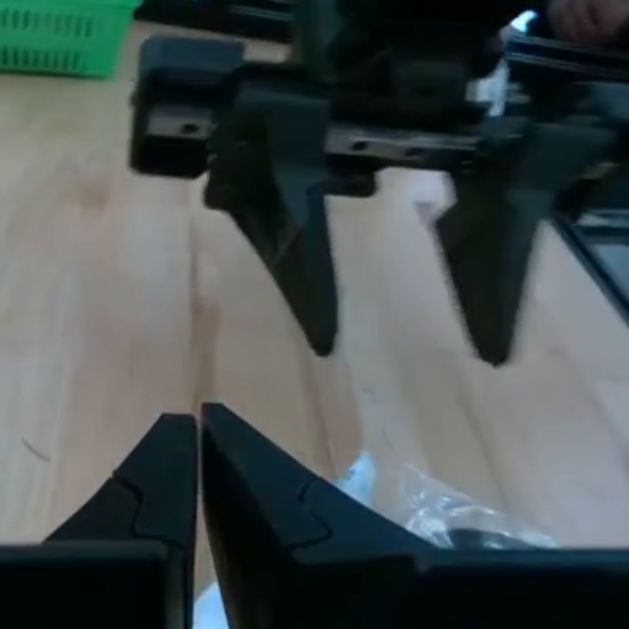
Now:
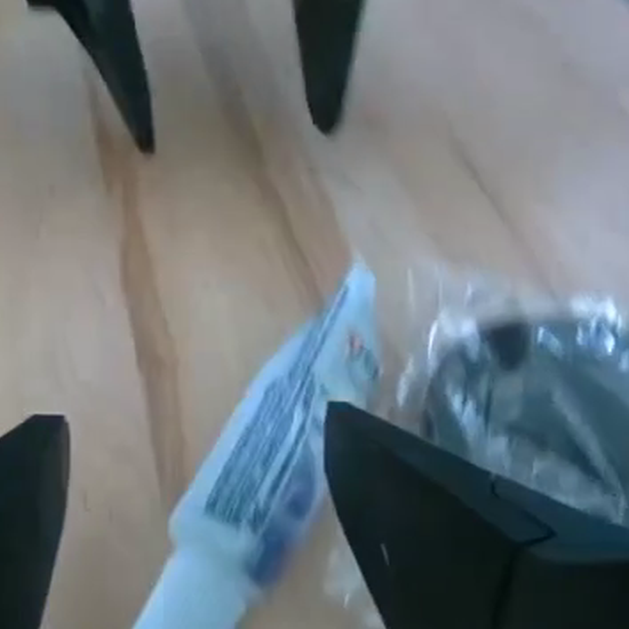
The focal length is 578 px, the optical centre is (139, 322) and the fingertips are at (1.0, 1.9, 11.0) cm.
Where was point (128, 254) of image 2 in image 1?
[198, 400]
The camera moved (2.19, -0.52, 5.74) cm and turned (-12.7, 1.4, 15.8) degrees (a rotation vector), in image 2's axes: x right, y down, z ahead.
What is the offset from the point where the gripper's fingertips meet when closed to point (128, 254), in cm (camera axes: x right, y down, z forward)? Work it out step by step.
In image 1: (198, 400)
Lens distortion: small
With the camera's turn undone = (198, 400) rotated by (12.7, -1.4, -15.8) degrees = (185, 256)
Disparity in x = 185 − 128 = 57 px
Pixels from centre = 185 − 139 = 46 px
Depth = (focal length × move right − pixels from centre × move ahead) ÷ disparity = (578 × 2.19 − 46 × 5.74) ÷ 57 = (1265.82 − 264.04) ÷ 57 = 1001.78 ÷ 57 = 17.6 cm
Right of the camera = (x − centre x) × depth ÷ focal length = (128 − 139) × 17.6 ÷ 578 = -0.3 cm
Down from the camera = (y − centre y) × depth ÷ focal length = (254 − 322) × 17.6 ÷ 578 = -2.1 cm
Offset = (right, down, depth) − fingertips = (-0.3, -2.1, 17.6) − (1.0, 1.9, 11.0) = (-1.3, -4.0, 6.6) cm
Would closing now pinch that exact spot? no
